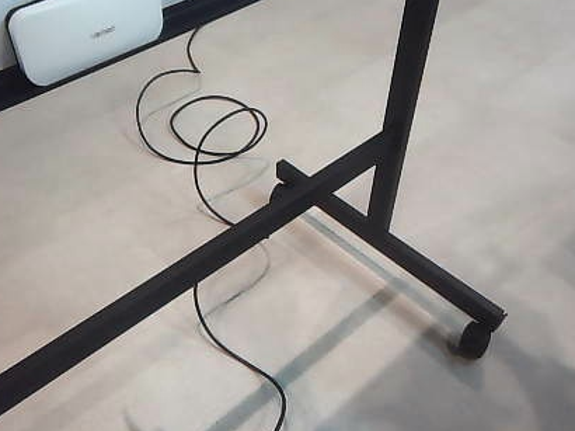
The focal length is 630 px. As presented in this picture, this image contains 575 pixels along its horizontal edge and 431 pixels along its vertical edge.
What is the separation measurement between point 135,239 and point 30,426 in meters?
0.42

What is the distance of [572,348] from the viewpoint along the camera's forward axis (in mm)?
1146

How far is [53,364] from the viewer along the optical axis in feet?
2.34

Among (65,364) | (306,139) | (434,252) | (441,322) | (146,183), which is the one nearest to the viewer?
(65,364)

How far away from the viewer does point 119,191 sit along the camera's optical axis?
1398 mm

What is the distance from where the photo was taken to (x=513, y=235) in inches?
52.50

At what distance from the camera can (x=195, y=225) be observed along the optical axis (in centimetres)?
132.8

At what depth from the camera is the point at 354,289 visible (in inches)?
48.10

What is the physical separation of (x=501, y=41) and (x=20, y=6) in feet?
5.43

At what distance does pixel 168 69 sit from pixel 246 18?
350mm

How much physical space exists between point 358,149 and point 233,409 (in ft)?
1.52

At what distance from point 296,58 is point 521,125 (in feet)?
2.04

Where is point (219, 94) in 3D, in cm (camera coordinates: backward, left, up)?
(-167.0, 18.0, 31.9)

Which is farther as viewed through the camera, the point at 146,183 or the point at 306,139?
the point at 306,139

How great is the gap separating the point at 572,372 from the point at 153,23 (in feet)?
3.05

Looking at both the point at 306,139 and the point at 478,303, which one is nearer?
the point at 478,303

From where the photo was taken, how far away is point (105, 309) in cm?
75.3

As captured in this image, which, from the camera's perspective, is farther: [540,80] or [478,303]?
[540,80]

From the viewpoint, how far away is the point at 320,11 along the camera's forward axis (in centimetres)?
200.2

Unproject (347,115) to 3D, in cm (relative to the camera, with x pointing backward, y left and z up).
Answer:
(-160.9, -14.8, 25.0)

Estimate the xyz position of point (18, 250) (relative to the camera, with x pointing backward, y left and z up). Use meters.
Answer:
(-1.269, 0.549, -0.072)

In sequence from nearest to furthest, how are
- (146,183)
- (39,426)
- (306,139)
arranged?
(39,426)
(146,183)
(306,139)

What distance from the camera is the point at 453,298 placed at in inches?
43.46
